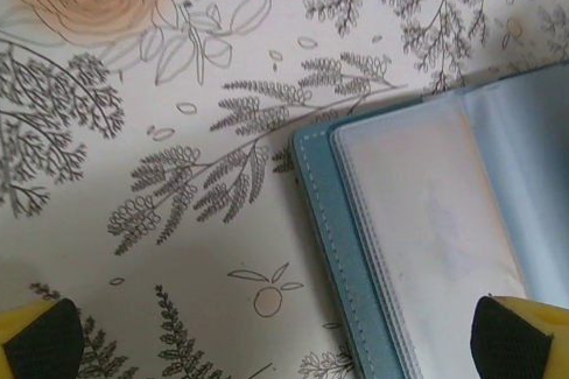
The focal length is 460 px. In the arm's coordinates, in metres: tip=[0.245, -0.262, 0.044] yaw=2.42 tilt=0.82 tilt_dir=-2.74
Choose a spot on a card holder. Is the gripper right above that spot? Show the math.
Card holder: at (416, 224)
Going straight down, the gripper lands at: (228, 311)
Gap right in the picture ~ 0.056 m
Gap up in the picture ~ 0.024 m
Picture right, in the arm's axes = (cos(yaw), sin(yaw)) = (cos(2.42), sin(2.42)) = (-0.751, 0.661)
Picture up, in the arm's axes = (-sin(yaw), cos(yaw)) = (-0.661, -0.751)
Move = gap right * picture right + gap up * picture up = 0.056 * (-0.751, 0.661) + 0.024 * (-0.661, -0.751) = (-0.058, 0.019) m
New position = tip + move = (0.245, -0.262) + (-0.058, 0.019) = (0.187, -0.243) m
Distance to move = sqrt((-0.058)**2 + 0.019**2) = 0.061 m
Lined up (within 0.02 m)? 0.061 >= 0.02, so no
